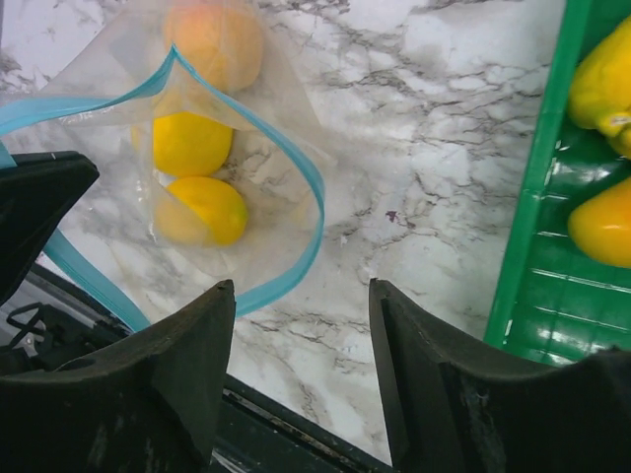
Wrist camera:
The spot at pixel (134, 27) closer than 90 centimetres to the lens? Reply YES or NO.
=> YES.
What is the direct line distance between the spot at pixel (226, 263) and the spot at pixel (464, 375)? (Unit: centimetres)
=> 34 centimetres.
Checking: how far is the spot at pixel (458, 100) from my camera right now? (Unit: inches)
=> 11 inches.
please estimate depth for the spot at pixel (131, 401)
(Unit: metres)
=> 0.07 metres.
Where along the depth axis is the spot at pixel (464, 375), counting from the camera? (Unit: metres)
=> 0.06 metres.
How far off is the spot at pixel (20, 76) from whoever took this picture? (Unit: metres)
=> 0.46 metres.
